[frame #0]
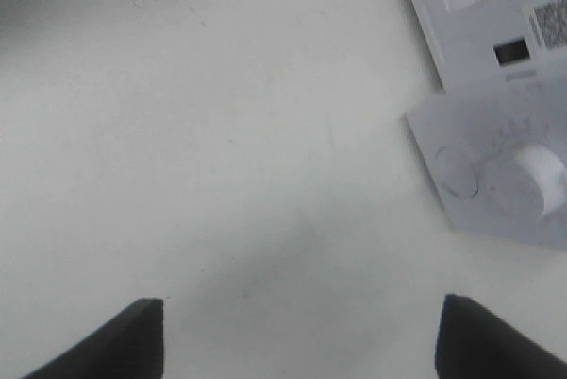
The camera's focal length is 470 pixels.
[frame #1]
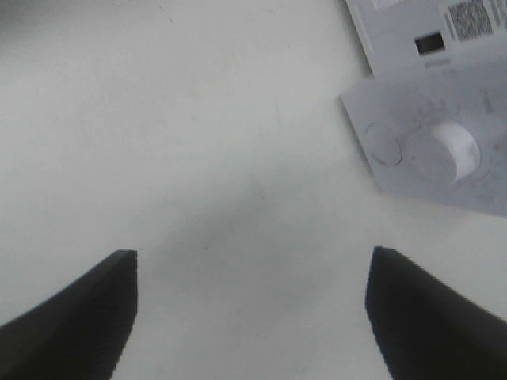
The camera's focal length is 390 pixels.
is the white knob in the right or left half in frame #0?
Right.

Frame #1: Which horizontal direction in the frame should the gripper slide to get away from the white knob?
Left.

